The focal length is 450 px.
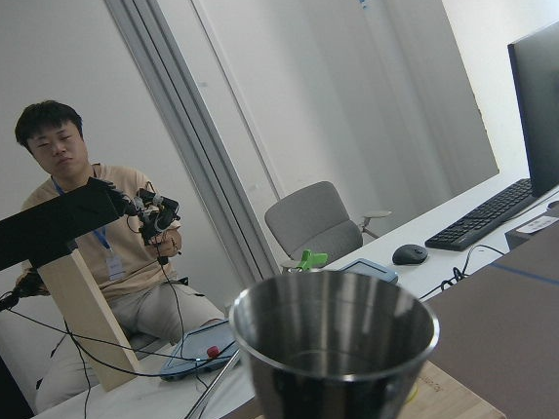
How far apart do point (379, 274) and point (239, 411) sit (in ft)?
1.952

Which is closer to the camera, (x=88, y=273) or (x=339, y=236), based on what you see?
(x=88, y=273)

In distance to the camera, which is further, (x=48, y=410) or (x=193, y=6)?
(x=193, y=6)

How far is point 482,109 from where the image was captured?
7.572 feet

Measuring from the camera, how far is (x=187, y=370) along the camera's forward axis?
112.6cm

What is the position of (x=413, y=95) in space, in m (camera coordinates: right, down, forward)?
(0.771, -0.655, 2.613)

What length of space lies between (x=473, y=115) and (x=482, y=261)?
149.8 cm

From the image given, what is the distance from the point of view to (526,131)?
2.987 feet

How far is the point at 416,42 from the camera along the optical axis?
8.043ft

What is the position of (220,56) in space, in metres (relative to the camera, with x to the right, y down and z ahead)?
(-0.335, -0.882, 2.622)

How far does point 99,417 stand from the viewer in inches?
44.66

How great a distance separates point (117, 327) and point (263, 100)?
175.3 centimetres

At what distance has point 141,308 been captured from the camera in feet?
5.360

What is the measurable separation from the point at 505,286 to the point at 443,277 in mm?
358

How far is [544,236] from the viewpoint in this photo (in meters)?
0.849

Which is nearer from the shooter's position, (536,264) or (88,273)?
(536,264)

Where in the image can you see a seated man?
(81, 242)

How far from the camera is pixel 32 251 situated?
1185 millimetres
